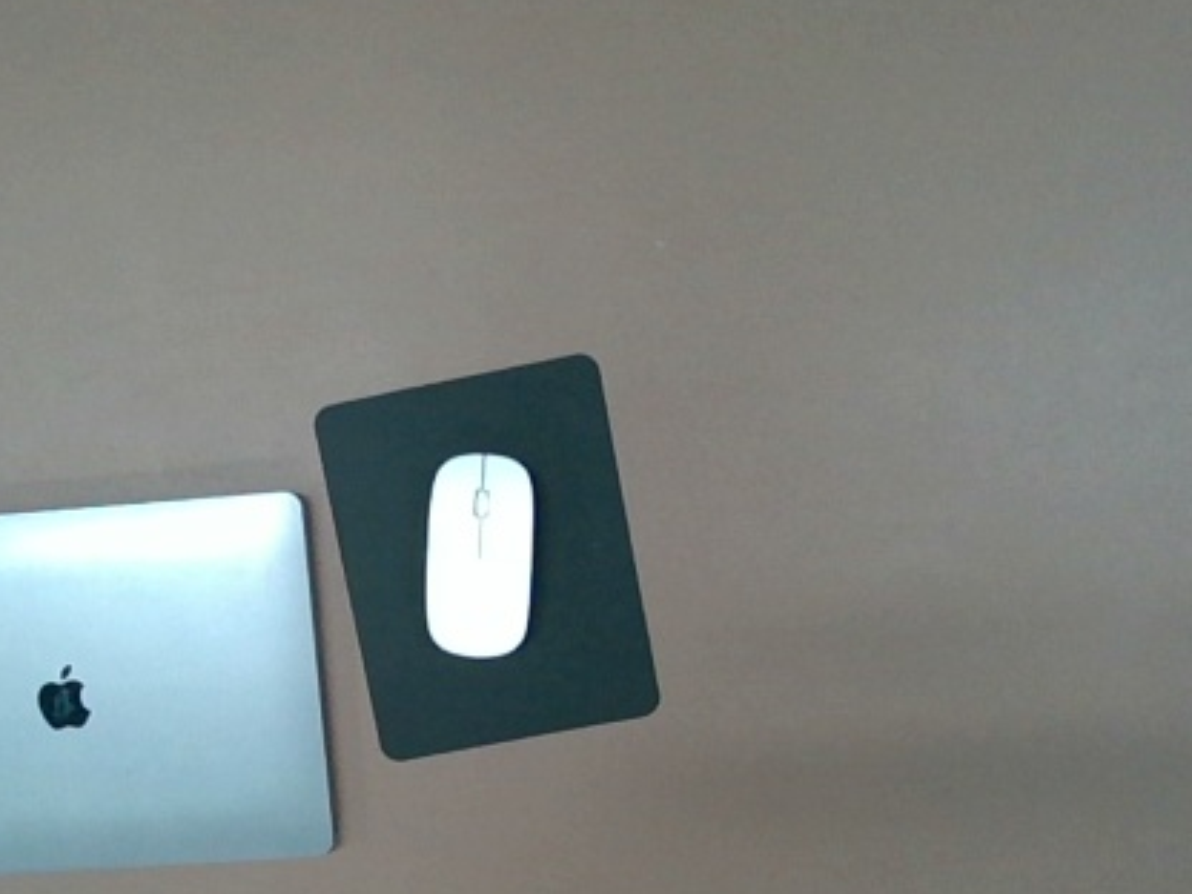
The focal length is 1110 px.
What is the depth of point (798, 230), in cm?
61.1
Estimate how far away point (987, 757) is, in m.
0.637
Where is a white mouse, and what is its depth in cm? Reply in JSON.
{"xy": [477, 545], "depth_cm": 61.6}
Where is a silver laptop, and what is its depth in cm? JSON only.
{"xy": [64, 689], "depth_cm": 64.6}
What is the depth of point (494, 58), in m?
0.608
